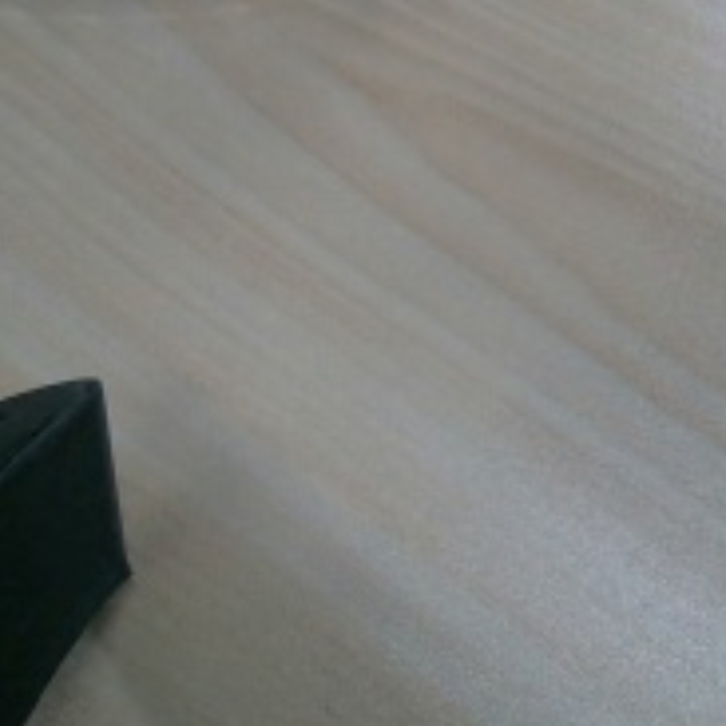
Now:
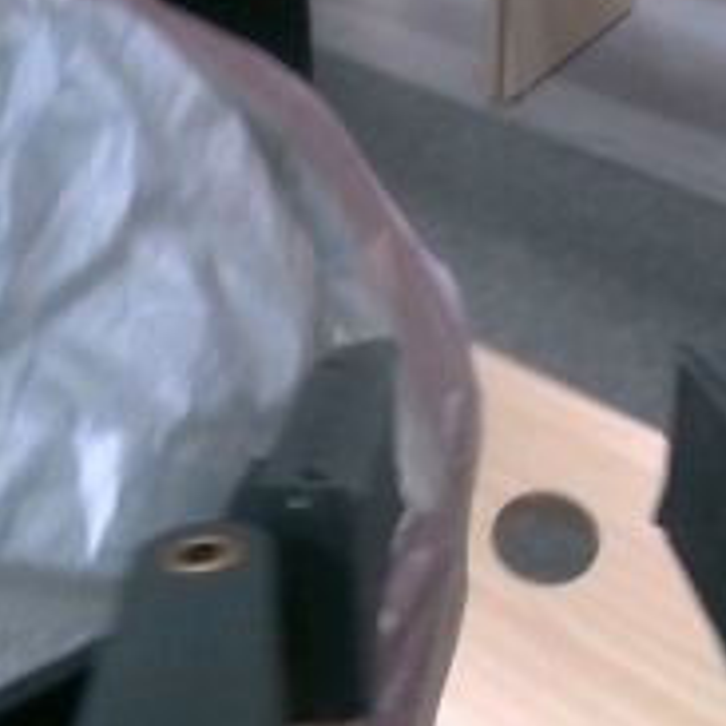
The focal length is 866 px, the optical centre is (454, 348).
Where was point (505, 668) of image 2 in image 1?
out of view
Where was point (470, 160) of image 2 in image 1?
out of view
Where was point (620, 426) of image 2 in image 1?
out of view
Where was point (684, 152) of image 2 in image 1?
out of view
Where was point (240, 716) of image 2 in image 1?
on the gripper
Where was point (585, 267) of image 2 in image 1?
out of view
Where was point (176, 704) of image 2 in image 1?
on the gripper
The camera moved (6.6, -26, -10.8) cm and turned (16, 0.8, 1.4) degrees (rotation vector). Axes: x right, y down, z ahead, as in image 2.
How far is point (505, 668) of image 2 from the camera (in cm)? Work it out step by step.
In image 1: out of view, so can't triangulate
Estimated depth: about 35.8 cm
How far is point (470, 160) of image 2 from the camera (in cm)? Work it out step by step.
In image 1: out of view, so can't triangulate
Estimated depth: about 167.0 cm
